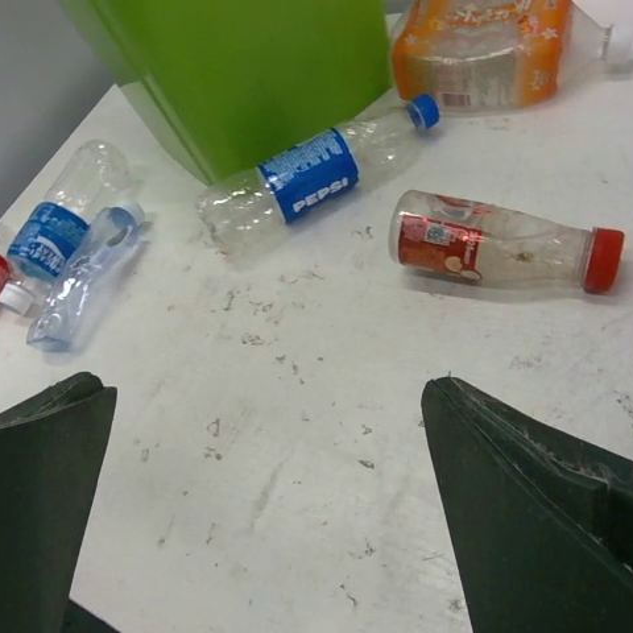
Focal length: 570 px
Input: To get the red cap at (604, 257) sliding away from the bottle at (267, 197), which side of it do I hit, right or left, camera view?
Output: left
Input: If every pixel's y were replaced by height minus y, which side would the red cap at (604, 257) land on, right or left?
Output: right
